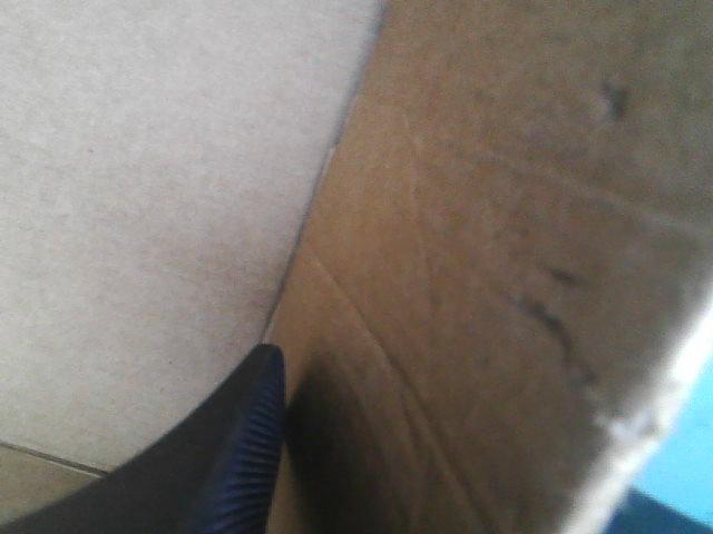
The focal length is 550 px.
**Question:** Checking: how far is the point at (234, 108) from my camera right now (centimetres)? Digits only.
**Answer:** 14.5

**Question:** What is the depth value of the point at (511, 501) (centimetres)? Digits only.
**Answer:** 6.2

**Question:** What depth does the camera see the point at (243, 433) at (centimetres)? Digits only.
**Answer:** 8.4

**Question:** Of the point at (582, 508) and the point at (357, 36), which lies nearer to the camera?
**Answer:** point at (582, 508)

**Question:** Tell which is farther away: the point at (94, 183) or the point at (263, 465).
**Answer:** point at (94, 183)

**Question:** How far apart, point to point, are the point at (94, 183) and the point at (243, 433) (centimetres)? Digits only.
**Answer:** 9.9

